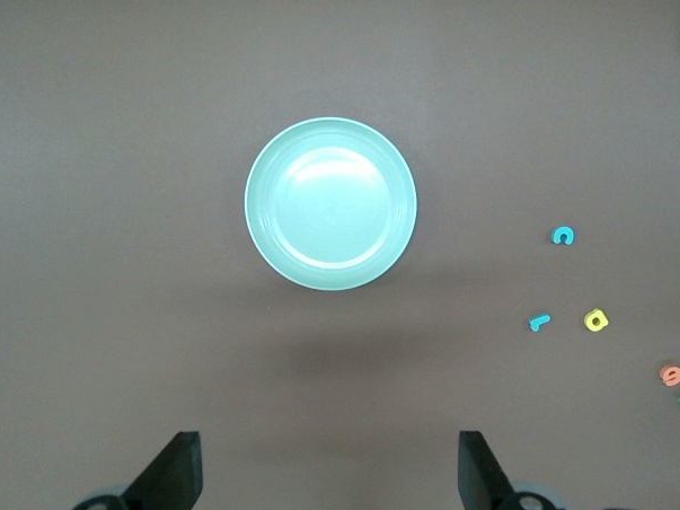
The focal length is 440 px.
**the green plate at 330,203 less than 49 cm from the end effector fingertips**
Yes

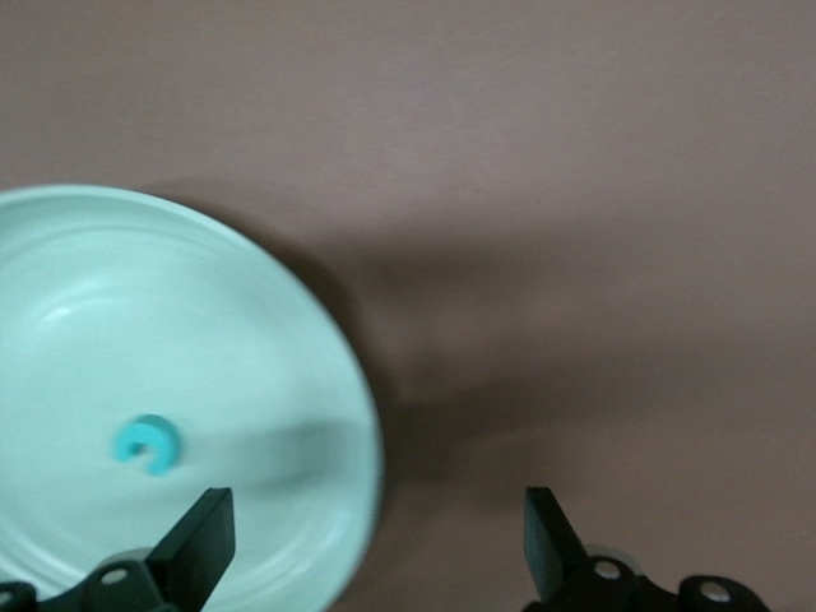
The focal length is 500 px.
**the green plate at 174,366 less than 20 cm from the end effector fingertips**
Yes

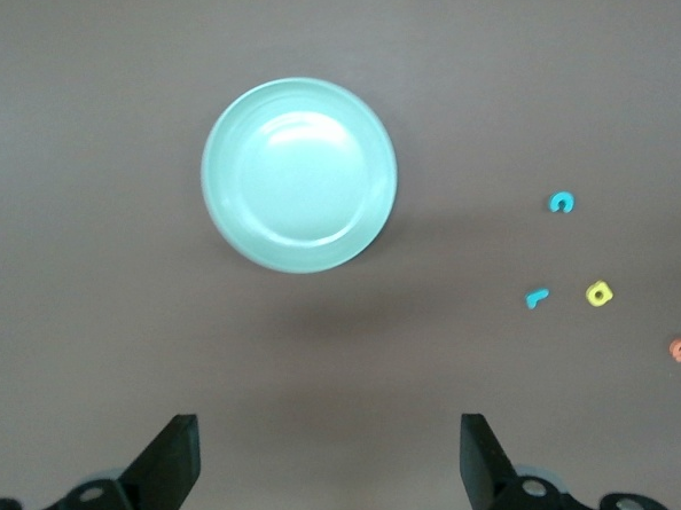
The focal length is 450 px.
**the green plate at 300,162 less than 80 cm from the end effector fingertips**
Yes

